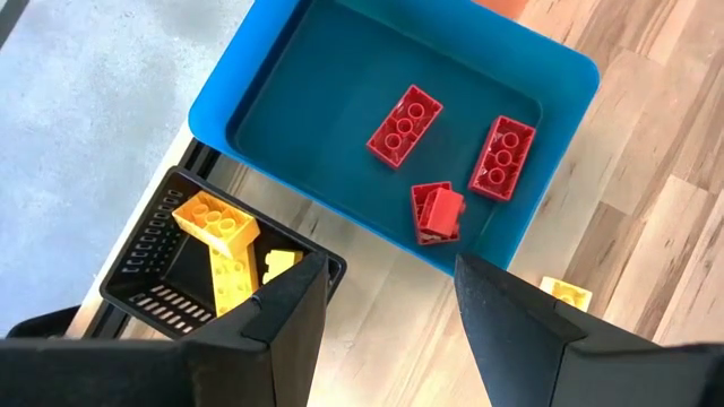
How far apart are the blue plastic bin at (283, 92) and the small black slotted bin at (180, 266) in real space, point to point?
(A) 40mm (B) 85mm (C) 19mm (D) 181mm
D
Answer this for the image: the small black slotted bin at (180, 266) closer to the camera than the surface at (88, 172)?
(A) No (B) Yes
B
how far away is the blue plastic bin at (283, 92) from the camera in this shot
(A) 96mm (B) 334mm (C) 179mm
B
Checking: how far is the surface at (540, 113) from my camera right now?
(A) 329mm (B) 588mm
A
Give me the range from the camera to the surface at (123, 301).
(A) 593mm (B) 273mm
B
